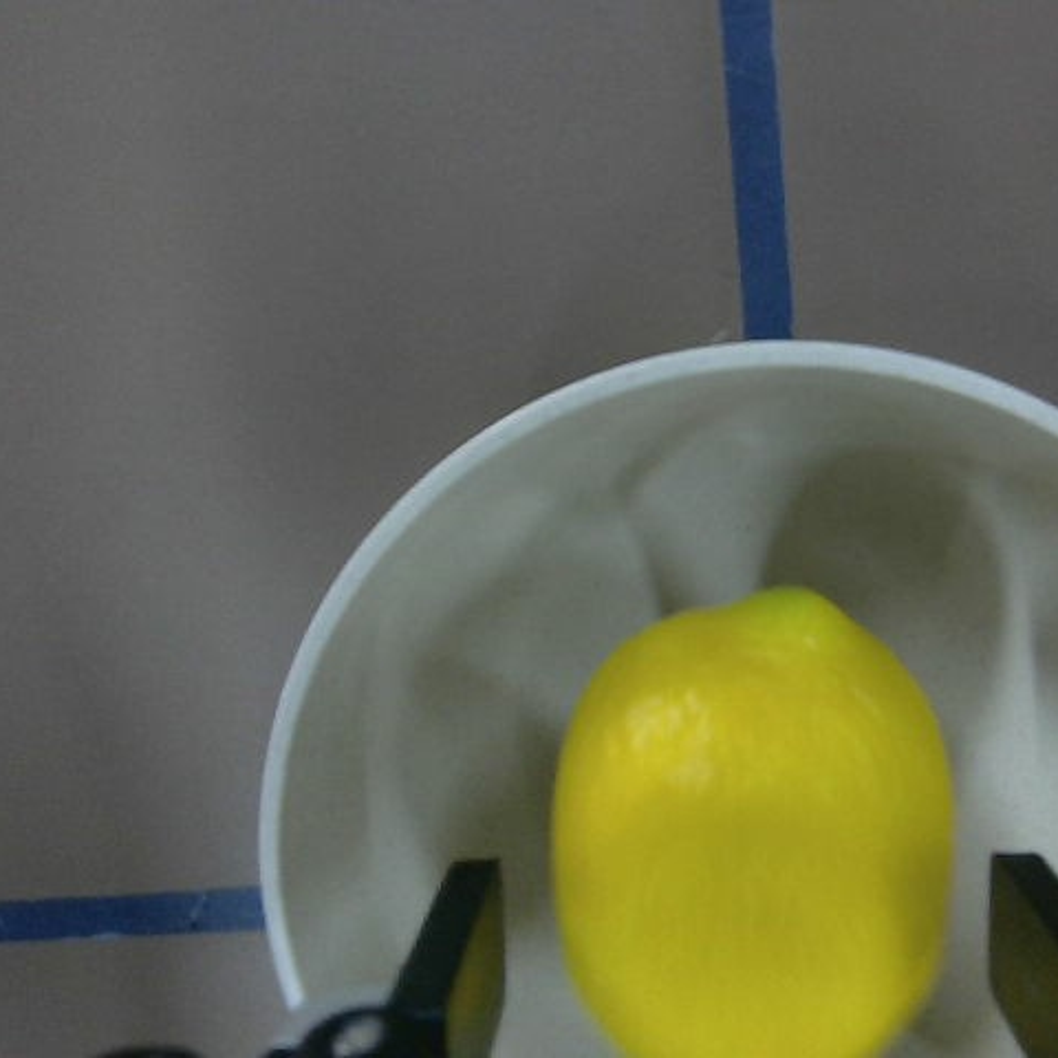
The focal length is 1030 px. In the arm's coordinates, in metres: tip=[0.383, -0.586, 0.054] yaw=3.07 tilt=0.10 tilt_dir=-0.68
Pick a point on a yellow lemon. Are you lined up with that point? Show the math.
Yellow lemon: pixel (757, 805)
Where the gripper would land: (741, 898)
Error right in the picture ≈ 0.003 m
Error up in the picture ≈ 0.016 m
Picture right, in the arm's axes = (cos(yaw), sin(yaw)) = (cos(3.07), sin(3.07)) = (-0.997, 0.072)
Picture up, in the arm's axes = (-sin(yaw), cos(yaw)) = (-0.072, -0.997)
Move = error right * picture right + error up * picture up = 0.003 * (-0.997, 0.072) + 0.016 * (-0.072, -0.997) = (-0.004, -0.016) m
Goal = tip + move = (0.383, -0.586) + (-0.004, -0.016) = (0.379, -0.602) m
Distance to move = sqrt((-0.004)^2 + (-0.016)^2) = 0.016 m
Lined up (within 0.02 m)? 0.016 < 0.02, so yes
